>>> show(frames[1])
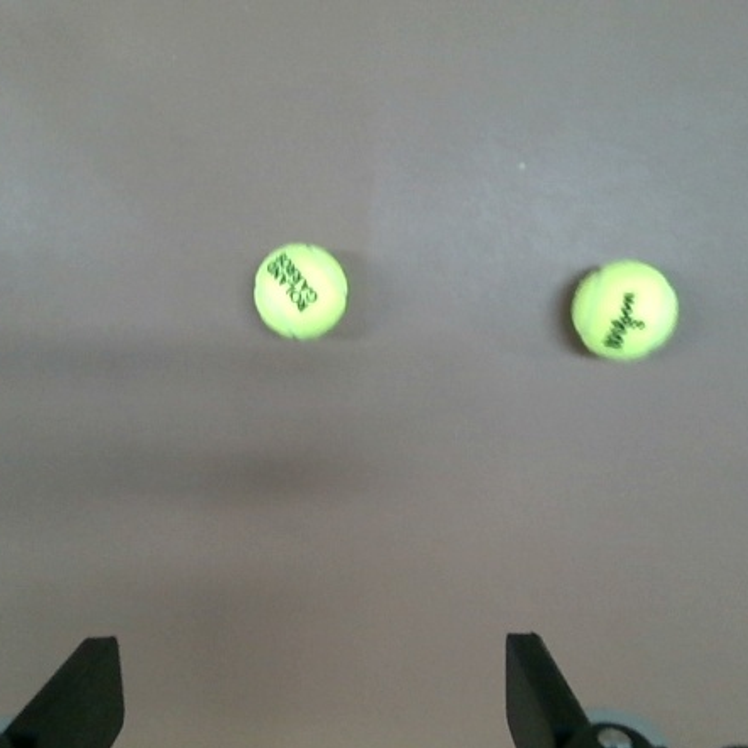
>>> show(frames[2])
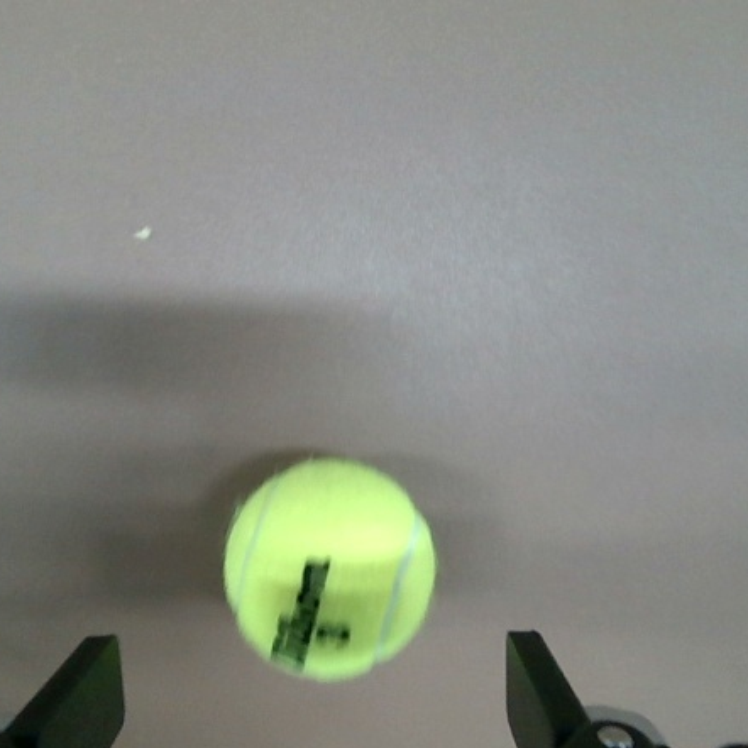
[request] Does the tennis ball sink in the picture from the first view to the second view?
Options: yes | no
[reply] yes
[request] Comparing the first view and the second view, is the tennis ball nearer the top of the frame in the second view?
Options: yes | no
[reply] no
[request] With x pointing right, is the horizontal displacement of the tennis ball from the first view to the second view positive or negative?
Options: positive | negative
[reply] negative
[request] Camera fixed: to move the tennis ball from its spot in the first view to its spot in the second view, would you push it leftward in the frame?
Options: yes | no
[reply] yes
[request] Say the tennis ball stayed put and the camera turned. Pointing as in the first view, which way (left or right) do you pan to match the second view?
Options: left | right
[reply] right
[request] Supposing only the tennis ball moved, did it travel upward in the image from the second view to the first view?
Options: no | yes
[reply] yes
